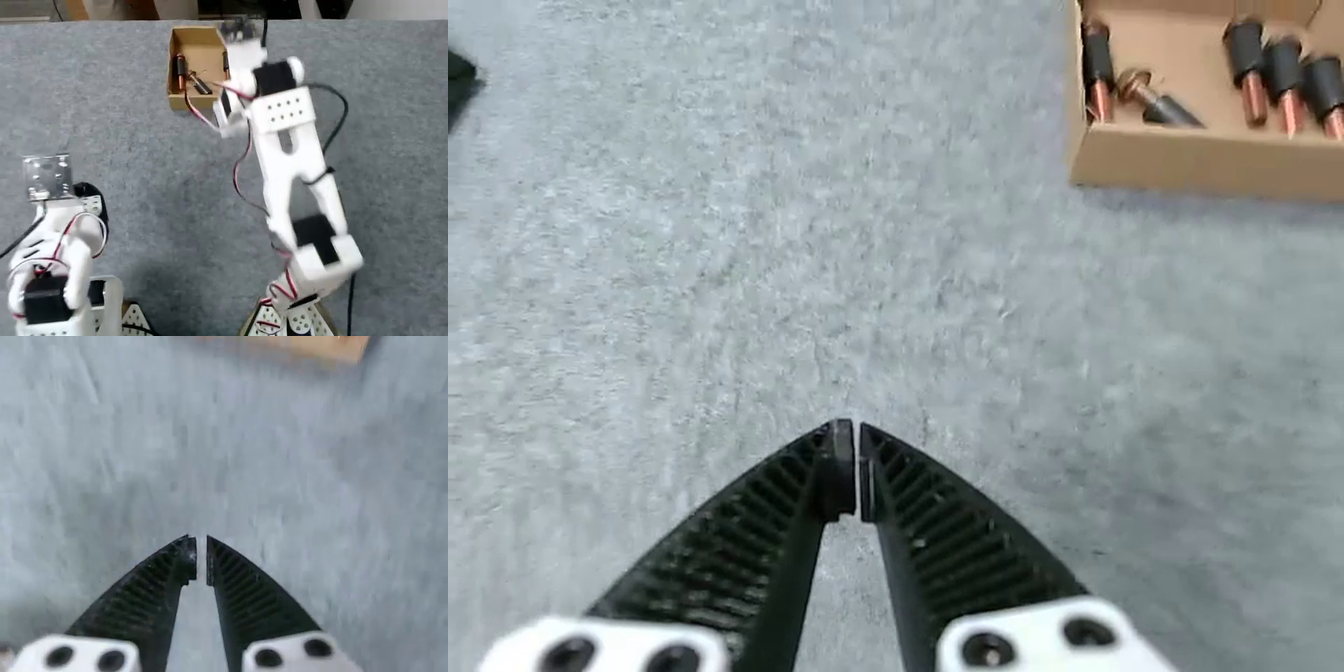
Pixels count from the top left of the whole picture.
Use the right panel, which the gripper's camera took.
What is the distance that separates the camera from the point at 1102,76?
1.057 ft

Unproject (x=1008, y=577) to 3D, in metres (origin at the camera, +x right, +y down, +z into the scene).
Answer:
(0.018, 0.034, 0.087)

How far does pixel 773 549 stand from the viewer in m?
0.10

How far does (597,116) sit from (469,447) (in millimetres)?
190

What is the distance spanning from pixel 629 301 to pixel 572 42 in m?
0.19

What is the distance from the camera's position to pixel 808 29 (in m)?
0.38

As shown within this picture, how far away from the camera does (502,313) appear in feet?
1.01

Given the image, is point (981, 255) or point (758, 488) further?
point (981, 255)

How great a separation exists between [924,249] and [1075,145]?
0.09 m

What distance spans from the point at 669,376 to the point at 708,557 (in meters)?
0.21

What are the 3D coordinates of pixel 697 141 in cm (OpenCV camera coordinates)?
(-9.8, -10.1, 34.4)

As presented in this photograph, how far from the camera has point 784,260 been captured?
30.7 centimetres

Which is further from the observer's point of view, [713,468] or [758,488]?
[713,468]

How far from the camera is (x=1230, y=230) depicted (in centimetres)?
29.7

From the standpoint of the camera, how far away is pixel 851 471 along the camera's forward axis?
0.12m

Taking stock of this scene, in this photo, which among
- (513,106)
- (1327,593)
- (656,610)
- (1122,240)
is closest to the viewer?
(656,610)

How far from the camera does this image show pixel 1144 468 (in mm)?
252
